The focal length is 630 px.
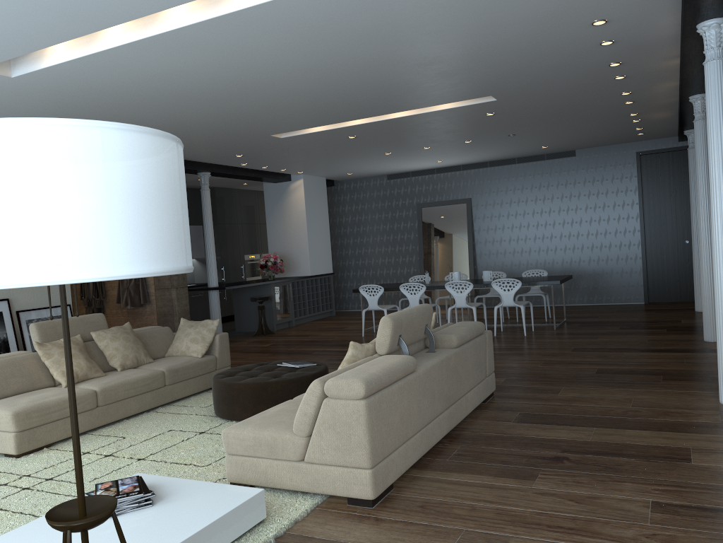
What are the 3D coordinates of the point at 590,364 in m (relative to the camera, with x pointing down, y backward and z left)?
(0.98, -6.62, -2.42)

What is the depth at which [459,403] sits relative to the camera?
15.4ft

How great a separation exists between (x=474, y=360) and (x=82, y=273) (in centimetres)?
401

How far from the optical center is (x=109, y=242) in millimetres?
1453

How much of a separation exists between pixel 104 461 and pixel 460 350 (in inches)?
107

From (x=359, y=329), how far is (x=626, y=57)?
21.0 feet

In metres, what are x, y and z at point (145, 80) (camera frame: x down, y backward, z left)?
(-1.67, -5.48, 1.89)

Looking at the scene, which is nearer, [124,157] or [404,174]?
[124,157]

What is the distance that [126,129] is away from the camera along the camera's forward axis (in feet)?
4.90

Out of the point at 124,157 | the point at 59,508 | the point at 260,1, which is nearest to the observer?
the point at 124,157

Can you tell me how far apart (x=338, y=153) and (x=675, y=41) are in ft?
19.1

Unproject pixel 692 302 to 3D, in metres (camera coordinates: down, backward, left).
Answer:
(0.56, -11.23, -5.95)

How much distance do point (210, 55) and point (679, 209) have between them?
952 centimetres

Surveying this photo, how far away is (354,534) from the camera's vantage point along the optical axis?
3.06 meters

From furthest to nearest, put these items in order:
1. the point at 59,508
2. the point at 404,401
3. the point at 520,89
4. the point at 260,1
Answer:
1. the point at 520,89
2. the point at 260,1
3. the point at 404,401
4. the point at 59,508

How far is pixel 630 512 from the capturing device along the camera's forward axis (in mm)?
3077

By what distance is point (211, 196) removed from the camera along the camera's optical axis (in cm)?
1375

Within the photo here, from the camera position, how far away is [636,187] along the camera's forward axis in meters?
11.6

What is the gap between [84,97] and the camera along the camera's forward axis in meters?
5.88

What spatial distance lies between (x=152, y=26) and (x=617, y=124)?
740 centimetres

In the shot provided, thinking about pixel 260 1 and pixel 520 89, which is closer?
pixel 260 1

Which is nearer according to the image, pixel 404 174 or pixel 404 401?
pixel 404 401

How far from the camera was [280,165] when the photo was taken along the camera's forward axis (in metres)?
11.3
